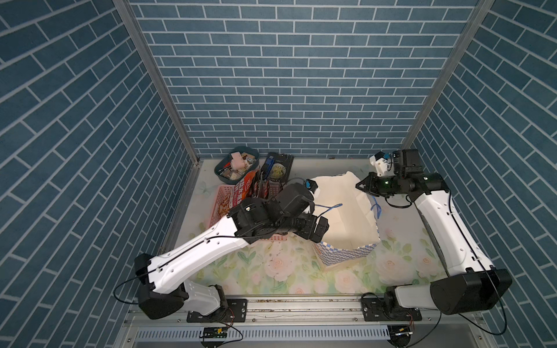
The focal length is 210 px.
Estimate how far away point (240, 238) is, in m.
0.405
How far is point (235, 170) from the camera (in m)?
1.131
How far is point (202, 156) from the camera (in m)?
1.275
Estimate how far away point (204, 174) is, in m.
1.181
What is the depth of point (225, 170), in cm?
114.1
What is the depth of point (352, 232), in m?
0.930
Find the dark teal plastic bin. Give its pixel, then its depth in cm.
(226, 170), 114.3 cm
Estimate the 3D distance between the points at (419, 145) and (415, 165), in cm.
61.8
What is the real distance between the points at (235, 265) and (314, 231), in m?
0.464
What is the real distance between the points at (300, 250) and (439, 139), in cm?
78.1
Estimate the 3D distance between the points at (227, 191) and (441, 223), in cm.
84.6
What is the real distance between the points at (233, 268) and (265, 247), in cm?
14.4
